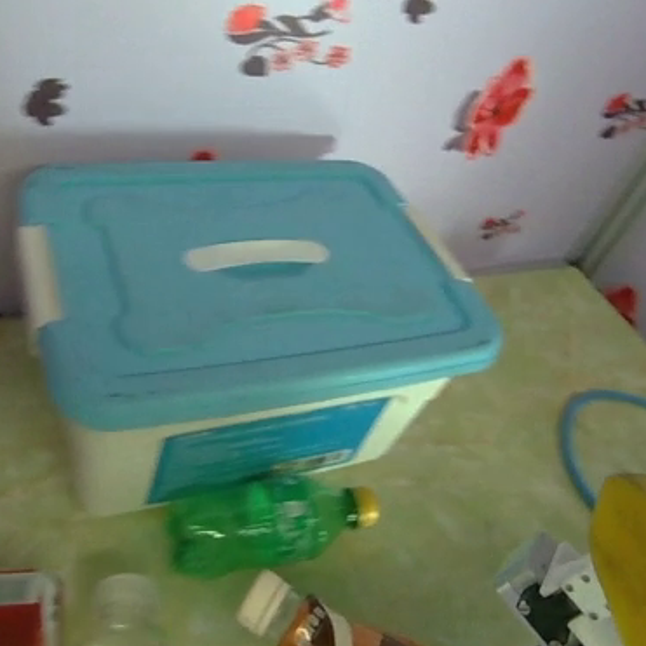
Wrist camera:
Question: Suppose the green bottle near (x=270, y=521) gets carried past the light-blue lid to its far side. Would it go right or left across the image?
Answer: Left.

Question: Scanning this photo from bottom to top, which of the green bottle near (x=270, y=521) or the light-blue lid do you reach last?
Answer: The light-blue lid.

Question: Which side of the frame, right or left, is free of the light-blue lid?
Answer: Right.

